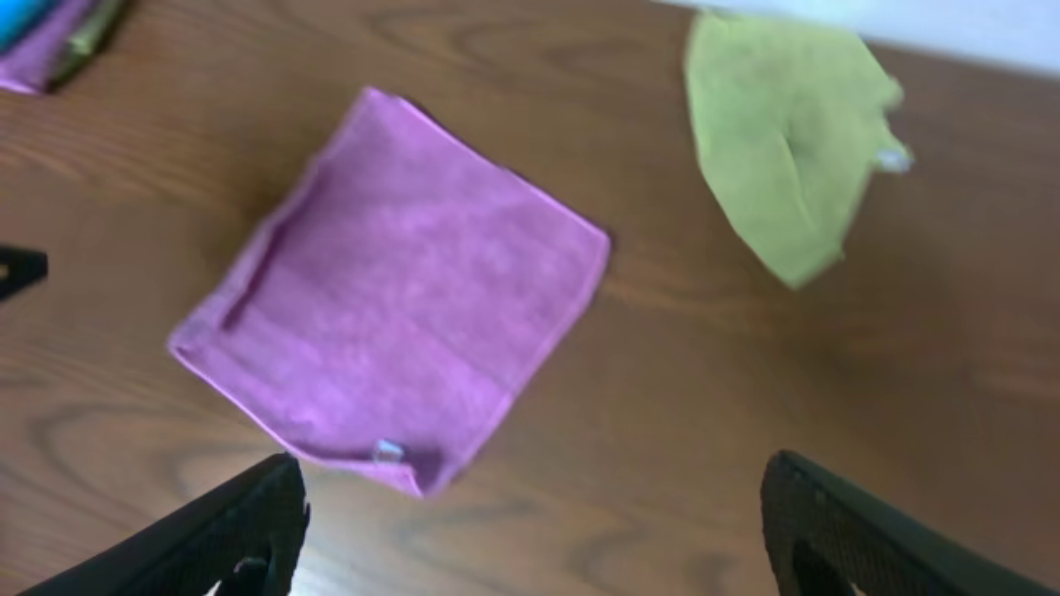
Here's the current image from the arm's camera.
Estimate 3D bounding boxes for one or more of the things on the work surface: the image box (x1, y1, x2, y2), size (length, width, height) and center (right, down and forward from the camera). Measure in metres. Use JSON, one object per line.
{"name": "green cloth", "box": [686, 12, 909, 288], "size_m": [0.283, 0.187, 0.049], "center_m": [0.254, -0.159, 0.503]}

